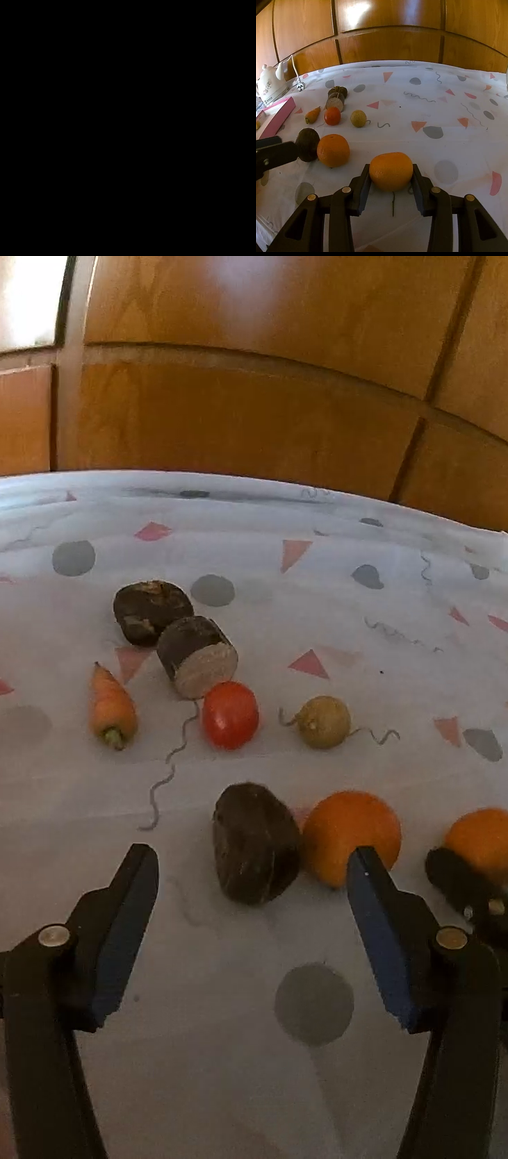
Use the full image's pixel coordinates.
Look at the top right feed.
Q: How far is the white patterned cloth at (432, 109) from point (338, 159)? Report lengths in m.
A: ~0.173 metres
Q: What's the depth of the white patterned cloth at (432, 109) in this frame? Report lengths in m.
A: ~0.200 metres
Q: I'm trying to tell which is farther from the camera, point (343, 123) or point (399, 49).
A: point (399, 49)
